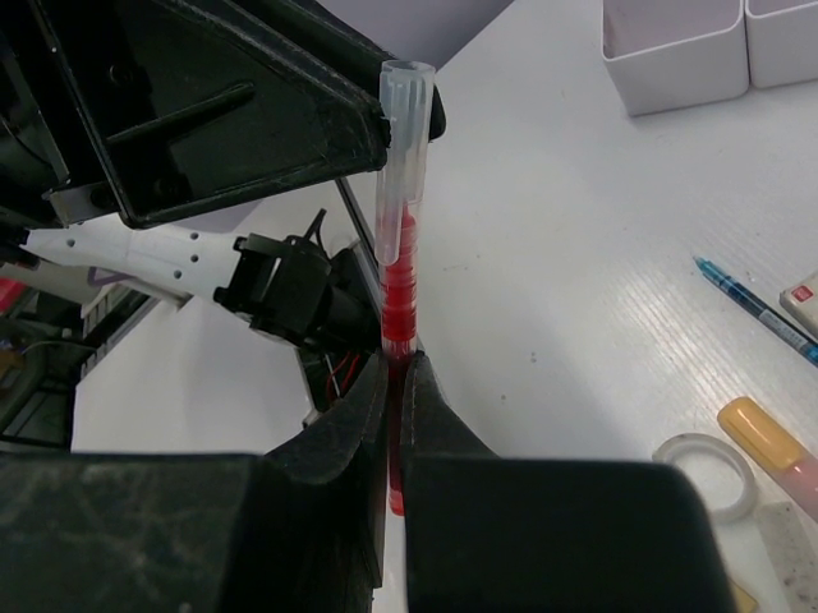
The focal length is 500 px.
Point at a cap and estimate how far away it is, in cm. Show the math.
Pixel: (768, 443)
Edges: (745, 451), (775, 421)
Size in pixels = sqrt((775 - 745)^2 + (451 - 421)^2) = 42 px
True size: about 2.4 cm
Distance from the camera = focal length * true size / size in pixels = 500 * 2.4 / 42 = 28.6 cm
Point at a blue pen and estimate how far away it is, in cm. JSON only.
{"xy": [750, 303], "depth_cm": 32.4}
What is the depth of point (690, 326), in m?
0.345
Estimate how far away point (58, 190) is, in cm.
13.2
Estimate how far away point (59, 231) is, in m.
0.417
